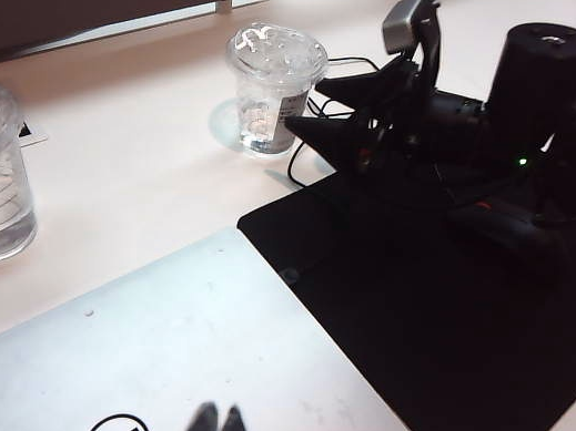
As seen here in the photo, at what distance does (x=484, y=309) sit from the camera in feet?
1.424

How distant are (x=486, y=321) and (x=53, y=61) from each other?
55.2 cm

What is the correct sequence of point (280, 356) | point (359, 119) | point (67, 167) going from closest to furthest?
point (280, 356), point (359, 119), point (67, 167)

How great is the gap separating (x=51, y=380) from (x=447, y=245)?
35.0 centimetres

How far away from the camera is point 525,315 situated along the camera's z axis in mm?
436

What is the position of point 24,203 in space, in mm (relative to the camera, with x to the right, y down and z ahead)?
(-210, -10, 396)

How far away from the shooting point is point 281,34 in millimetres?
489

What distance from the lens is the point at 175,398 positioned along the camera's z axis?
1.095 feet

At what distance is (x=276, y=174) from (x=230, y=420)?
26.1cm

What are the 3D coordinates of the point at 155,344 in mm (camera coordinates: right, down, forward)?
(-95, 92, 357)

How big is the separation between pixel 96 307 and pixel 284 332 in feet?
0.465

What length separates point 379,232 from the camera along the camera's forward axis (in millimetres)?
477

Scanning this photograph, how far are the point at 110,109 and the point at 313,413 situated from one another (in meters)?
0.394

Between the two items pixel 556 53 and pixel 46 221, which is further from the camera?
pixel 46 221

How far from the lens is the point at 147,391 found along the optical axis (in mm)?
334

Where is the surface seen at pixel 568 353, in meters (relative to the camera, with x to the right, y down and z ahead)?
(0.227, 0.112, 0.416)

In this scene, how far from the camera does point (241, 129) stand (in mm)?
527

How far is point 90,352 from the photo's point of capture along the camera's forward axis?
34.6cm

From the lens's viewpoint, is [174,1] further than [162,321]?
Yes

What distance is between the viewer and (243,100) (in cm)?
49.2

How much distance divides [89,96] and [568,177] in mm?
480

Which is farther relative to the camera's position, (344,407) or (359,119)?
(359,119)

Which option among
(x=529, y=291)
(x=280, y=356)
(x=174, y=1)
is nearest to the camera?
(x=280, y=356)
